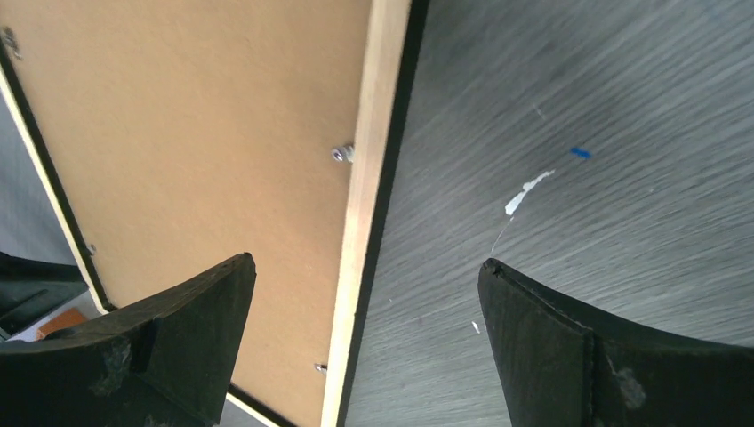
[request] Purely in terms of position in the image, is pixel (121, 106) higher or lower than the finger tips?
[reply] Higher
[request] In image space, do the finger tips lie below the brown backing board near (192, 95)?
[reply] Yes
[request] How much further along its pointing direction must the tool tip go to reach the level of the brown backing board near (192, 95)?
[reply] About 13 cm
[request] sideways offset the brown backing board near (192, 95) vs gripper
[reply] Left 11 cm
